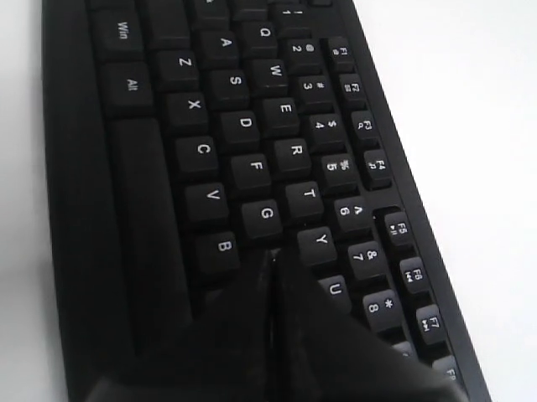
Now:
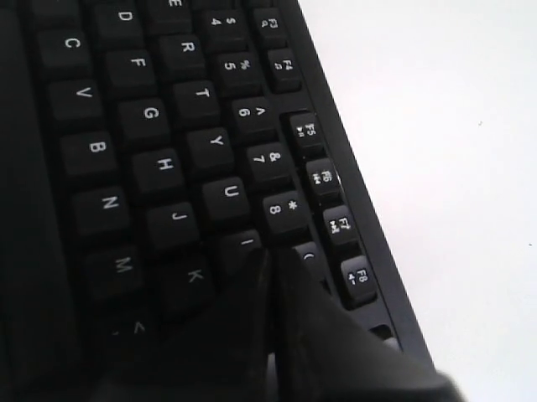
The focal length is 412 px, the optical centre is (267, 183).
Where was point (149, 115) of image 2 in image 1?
[266, 214]
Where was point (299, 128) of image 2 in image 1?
[393, 226]
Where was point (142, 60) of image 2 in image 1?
[260, 163]
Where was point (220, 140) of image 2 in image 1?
[325, 237]
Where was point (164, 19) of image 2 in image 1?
[277, 124]
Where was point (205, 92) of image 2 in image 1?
[312, 192]
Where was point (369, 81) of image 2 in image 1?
[443, 169]
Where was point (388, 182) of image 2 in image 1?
[462, 269]
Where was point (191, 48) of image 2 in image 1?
[300, 150]
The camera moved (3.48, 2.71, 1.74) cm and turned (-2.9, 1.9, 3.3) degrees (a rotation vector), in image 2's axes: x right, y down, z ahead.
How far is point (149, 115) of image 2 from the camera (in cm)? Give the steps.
In image 1: (266, 214)
Lens distortion: small
With the camera's turn undone = (266, 214) rotated by (2.9, -1.9, -3.3) degrees = (254, 194)
Disparity in x = 254 - 149 = 105 px
Pixels from centre = 254 - 267 = -13 px
Depth = (focal length · move right - pixels from centre · move ahead) / disparity = (412 · 3.48 - (-13) · 1.74) / 105 = (1433.76 - (-22.62)) / 105 = 1456.38 / 105 = 13.9 cm
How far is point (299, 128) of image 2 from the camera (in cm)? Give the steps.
In image 1: (393, 226)
Lens distortion: small
With the camera's turn undone = (393, 226) rotated by (2.9, -1.9, -3.3) degrees = (379, 198)
Disparity in x = 379 - 299 = 80 px
Pixels from centre = 379 - 267 = 112 px
Depth = (focal length · move right - pixels from centre · move ahead) / disparity = (412 · 3.48 - 112 · 1.74) / 80 = (1433.76 - 194.88) / 80 = 1238.88 / 80 = 15.5 cm
